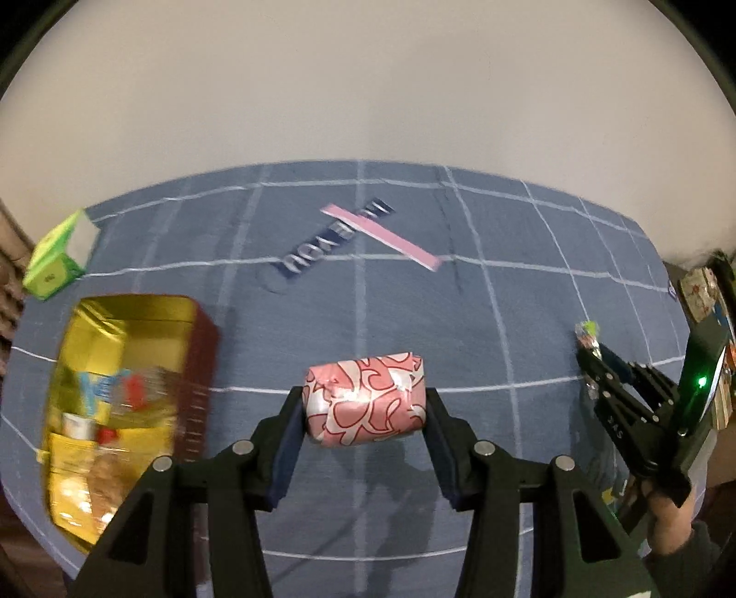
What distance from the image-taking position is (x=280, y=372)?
206mm

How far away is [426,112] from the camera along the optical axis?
10.88 inches

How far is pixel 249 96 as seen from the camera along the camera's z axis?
0.25 meters

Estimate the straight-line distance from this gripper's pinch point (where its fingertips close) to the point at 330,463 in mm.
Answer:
83

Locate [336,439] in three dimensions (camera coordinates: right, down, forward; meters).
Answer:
(-0.010, 0.046, 0.099)

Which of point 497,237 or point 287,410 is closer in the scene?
point 287,410

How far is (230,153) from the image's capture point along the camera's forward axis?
1.031 feet

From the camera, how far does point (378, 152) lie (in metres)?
0.33

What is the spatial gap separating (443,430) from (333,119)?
354mm

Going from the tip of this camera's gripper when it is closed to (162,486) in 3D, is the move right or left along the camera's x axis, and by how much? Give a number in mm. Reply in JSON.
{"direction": "left", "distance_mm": 54}

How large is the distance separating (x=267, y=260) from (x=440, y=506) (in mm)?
254

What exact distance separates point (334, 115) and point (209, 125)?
169 mm

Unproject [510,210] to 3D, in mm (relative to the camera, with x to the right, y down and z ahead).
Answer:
(186, -134, 304)

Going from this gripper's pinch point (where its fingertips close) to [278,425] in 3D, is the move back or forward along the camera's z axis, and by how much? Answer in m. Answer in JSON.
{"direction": "back", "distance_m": 0.044}

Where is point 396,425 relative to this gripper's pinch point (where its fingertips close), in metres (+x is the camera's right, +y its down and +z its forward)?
(0.013, 0.006, -0.029)

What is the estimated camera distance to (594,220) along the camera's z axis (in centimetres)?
32.1

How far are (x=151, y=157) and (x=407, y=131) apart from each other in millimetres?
382

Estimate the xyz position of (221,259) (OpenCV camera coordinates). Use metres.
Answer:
(-0.143, -0.058, 0.255)

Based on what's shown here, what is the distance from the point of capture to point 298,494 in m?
0.16

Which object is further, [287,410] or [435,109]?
[435,109]

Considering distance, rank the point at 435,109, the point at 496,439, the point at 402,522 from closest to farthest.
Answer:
the point at 402,522 < the point at 496,439 < the point at 435,109

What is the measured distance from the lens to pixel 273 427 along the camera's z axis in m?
0.09

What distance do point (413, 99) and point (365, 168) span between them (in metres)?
0.11

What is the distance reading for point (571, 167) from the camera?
306 millimetres

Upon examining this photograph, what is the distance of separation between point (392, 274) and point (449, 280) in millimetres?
53

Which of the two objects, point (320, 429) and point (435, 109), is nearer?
point (320, 429)

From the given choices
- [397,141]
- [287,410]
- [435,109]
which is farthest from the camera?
[397,141]
